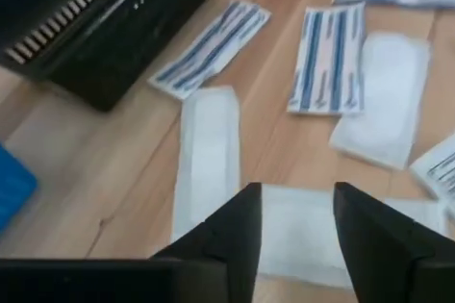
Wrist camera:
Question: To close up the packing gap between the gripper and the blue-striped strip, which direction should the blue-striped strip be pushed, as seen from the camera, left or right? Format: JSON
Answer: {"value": "right"}

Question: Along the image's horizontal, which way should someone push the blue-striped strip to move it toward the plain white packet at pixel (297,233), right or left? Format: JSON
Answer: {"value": "right"}

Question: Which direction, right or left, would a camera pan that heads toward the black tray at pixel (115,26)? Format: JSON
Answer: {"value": "left"}

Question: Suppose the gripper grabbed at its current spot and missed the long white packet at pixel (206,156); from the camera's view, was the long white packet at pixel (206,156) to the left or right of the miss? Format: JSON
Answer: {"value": "left"}

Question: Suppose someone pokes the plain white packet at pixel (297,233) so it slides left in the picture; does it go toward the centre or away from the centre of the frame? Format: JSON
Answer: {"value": "toward the centre"}

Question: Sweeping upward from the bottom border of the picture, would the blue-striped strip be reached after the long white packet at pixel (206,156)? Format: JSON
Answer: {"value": "yes"}

